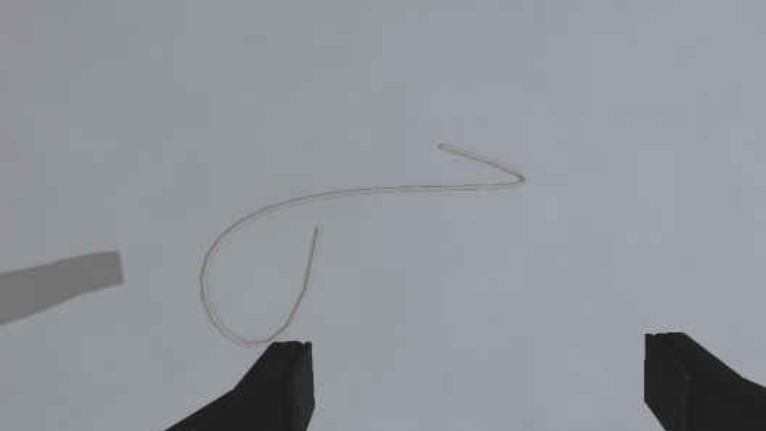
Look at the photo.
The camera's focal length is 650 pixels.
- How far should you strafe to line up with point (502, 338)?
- 0.042 m right
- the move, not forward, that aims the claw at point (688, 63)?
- 0.183 m right and 0.087 m up
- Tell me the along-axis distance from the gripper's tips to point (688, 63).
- 0.353 m
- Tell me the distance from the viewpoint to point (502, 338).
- 0.461 m
